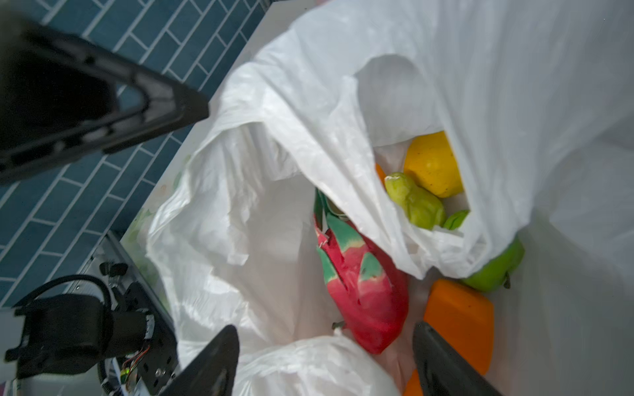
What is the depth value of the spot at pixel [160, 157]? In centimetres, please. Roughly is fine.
60
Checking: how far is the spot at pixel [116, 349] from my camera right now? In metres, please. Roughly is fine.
0.33
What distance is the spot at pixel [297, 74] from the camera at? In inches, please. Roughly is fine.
4
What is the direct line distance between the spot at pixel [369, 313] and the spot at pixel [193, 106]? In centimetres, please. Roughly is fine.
20
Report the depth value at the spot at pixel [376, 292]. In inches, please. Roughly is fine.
8
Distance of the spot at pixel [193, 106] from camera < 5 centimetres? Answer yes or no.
No
